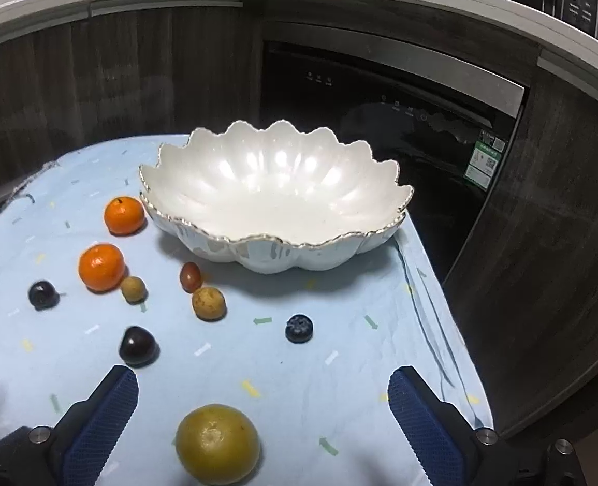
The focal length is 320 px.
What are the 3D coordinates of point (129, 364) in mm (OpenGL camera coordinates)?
(-123, -88, -196)

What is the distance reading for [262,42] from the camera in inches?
26.46

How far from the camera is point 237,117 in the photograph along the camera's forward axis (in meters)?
0.801

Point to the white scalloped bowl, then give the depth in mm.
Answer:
(238, 249), 230 mm

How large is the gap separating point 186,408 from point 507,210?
476 millimetres

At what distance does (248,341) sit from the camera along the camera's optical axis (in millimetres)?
232

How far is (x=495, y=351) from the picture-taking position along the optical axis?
0.472 metres

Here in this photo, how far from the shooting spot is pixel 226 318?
0.246 m

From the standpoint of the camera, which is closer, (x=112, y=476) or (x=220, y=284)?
(x=112, y=476)

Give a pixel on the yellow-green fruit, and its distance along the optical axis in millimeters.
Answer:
(218,444), 132 millimeters

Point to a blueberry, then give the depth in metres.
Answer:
[299,328], 0.233 metres

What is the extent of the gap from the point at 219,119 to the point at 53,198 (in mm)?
512

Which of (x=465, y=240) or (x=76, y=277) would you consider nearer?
(x=76, y=277)

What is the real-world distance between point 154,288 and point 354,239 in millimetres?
176

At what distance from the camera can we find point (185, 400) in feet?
0.603

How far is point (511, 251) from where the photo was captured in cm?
41.5

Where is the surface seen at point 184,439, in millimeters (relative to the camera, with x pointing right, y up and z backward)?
(-58, -102, -135)

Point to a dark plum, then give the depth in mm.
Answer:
(138,345), 192 mm

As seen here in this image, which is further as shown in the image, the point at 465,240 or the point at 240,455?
the point at 465,240

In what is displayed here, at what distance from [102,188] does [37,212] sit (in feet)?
0.337

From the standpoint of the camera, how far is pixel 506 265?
16.83 inches
